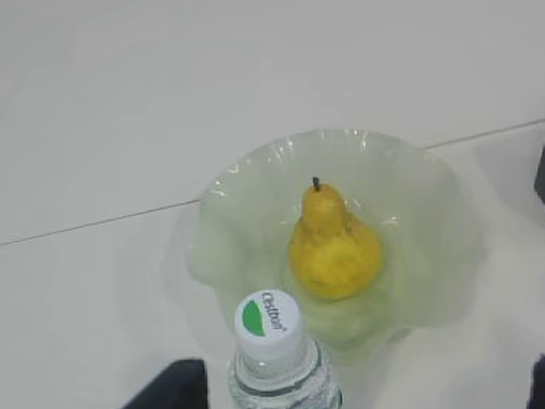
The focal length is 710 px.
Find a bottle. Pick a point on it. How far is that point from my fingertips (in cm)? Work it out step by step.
Where the fingertips would meet: at (367, 408), depth ≈ 12.0 cm
Bottle: at (284, 395), depth ≈ 36.1 cm
Forward = object depth - fingertip depth = 36.1 - 12.0 = 24.1 cm
Right of the fingertips ≈ -3.8 cm
Down from the fingertips ≈ 5.6 cm
Distance = sqrt(forward^2 + right^2 + down^2) = sqrt(24.1^2 + (-3.8)^2 + 5.6^2) = 25.0 cm
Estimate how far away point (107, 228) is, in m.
0.61
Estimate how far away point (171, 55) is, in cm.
75.9
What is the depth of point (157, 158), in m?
0.66
